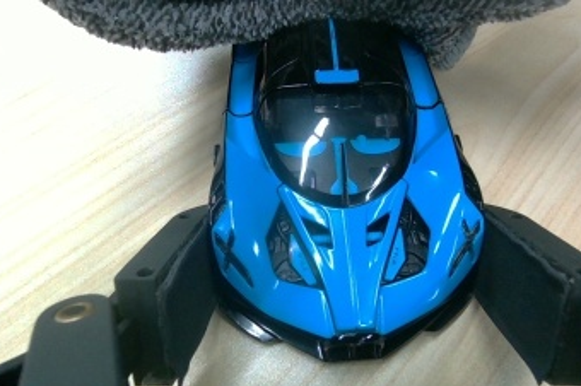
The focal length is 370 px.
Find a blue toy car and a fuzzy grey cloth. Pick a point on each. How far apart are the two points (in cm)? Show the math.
Blue toy car: at (346, 200), depth: about 8.2 cm
Fuzzy grey cloth: at (156, 24), depth: about 9.0 cm
Offset across the image: about 6.3 cm
Depth offset = 9.0 - 8.2 = 0.8 cm
Straight-line distance = sqrt(offset across the image^2 + depth offset^2) = sqrt(6.3^2 + 0.8^2) = 6.4 cm
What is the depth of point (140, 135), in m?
0.13
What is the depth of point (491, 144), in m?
0.13
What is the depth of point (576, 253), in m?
0.07
